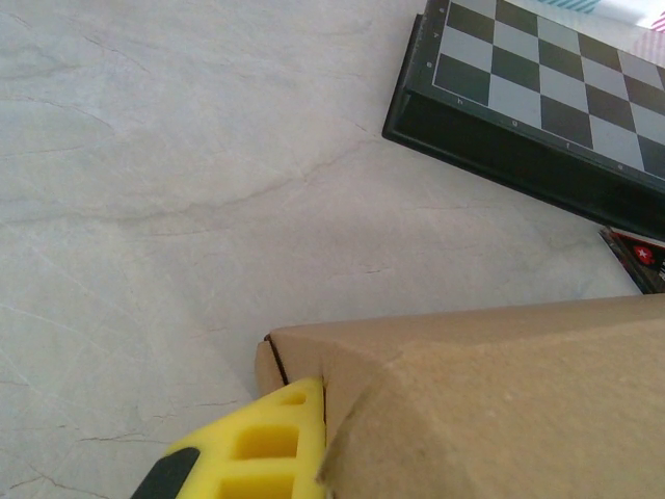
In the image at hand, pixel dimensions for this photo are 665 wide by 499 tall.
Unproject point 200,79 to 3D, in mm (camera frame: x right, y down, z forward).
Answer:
(-86, -117, 276)

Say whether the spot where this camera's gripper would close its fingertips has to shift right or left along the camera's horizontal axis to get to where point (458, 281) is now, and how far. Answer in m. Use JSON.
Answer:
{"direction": "right", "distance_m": 0.078}

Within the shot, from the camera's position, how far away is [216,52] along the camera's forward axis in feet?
0.96

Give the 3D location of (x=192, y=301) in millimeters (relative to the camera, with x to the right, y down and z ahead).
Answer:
(-65, 25, 199)

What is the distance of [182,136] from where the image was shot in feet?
0.81

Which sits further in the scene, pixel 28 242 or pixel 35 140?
pixel 35 140

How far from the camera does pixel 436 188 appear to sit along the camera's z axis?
0.28 meters

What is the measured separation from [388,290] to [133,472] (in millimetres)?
146

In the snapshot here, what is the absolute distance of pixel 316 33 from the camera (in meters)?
0.33

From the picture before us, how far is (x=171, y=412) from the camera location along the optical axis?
17.3 cm

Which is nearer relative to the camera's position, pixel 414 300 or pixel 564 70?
pixel 414 300

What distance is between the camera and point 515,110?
275mm

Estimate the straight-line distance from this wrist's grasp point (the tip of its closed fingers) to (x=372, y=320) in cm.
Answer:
12.1

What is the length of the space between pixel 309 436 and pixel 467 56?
0.30 m

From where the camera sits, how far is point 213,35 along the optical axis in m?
0.30

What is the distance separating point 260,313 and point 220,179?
3.39 inches

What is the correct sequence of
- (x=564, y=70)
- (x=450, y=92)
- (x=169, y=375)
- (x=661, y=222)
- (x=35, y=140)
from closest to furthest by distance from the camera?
(x=169, y=375), (x=35, y=140), (x=450, y=92), (x=661, y=222), (x=564, y=70)

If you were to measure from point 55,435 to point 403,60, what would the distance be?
34.3 cm

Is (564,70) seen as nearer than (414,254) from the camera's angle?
No

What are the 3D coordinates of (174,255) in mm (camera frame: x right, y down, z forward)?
(-78, 2, 209)

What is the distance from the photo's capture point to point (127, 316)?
0.19 metres

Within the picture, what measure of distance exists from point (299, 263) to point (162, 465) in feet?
0.55

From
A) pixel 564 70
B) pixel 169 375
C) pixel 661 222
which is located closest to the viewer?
pixel 169 375

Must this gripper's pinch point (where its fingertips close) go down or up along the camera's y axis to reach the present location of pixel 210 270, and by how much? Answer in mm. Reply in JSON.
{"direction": "up", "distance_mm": 25}

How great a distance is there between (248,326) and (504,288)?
0.16 meters

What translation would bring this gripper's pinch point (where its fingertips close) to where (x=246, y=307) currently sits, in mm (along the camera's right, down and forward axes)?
(-41, -7, 112)

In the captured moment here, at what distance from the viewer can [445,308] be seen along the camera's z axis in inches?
9.15
